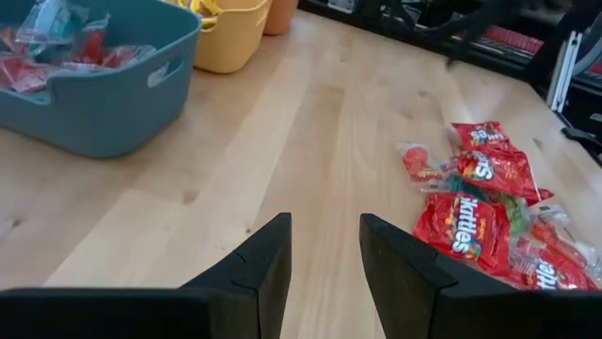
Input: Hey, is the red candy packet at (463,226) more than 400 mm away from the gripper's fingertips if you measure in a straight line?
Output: No
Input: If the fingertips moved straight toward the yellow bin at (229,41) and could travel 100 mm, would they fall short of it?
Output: Yes
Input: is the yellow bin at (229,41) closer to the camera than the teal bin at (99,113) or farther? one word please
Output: Farther
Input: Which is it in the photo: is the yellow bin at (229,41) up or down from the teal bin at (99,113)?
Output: Up
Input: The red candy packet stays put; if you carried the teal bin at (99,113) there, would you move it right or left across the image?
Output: Right
